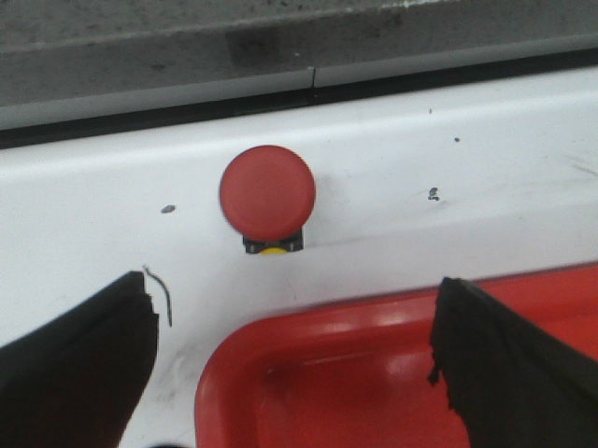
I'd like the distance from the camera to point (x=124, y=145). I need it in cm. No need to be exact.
26

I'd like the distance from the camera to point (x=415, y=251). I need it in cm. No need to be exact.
25

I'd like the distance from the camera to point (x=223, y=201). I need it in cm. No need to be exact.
18

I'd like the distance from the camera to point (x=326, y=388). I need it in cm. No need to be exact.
23

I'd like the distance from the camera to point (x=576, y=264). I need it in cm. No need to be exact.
24

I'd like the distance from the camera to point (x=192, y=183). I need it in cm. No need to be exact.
26

